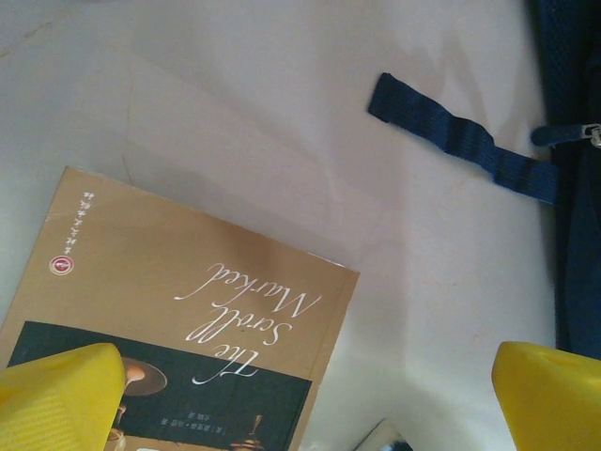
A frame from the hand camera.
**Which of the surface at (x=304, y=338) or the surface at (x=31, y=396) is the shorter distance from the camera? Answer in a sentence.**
Pretty sure it's the surface at (x=31, y=396).

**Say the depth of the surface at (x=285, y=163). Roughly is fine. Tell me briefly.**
8 in.

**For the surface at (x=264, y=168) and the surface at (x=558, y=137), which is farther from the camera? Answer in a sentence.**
The surface at (x=558, y=137) is more distant.

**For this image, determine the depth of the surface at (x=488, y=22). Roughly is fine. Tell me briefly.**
9 in from the camera.

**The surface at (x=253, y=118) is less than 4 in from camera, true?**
No.

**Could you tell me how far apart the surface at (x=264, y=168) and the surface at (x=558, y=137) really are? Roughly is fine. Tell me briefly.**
7 in

